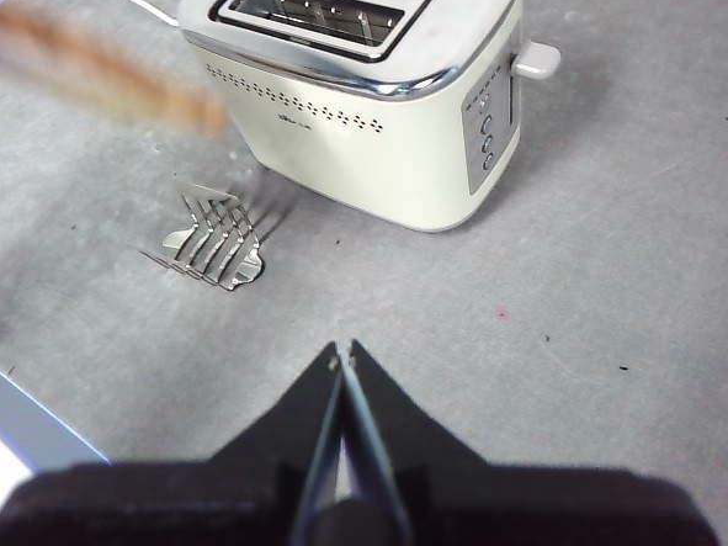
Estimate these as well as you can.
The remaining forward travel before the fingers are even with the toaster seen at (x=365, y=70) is 26.1 cm.
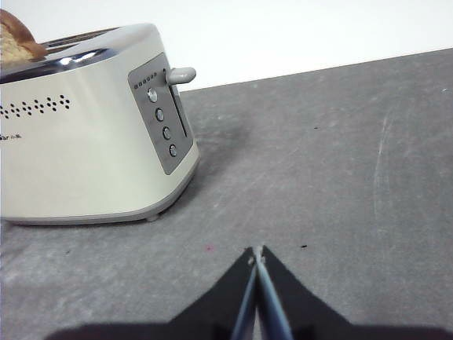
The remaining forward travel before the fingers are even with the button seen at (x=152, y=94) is 26.3 cm.
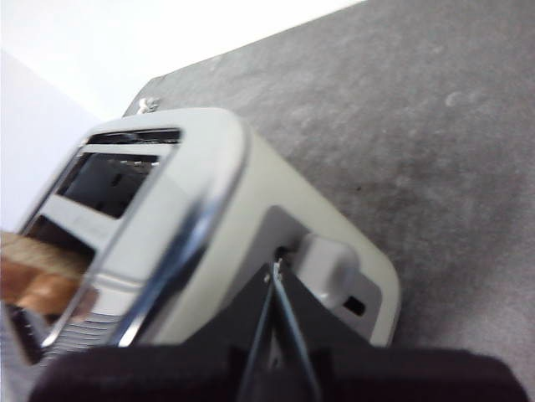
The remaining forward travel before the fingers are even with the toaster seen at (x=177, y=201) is 4.4 cm.
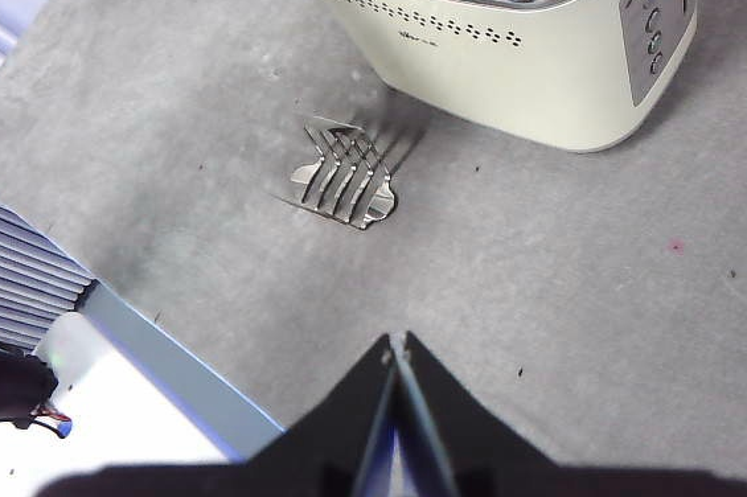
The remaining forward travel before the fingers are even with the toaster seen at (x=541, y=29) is 23.1 cm.
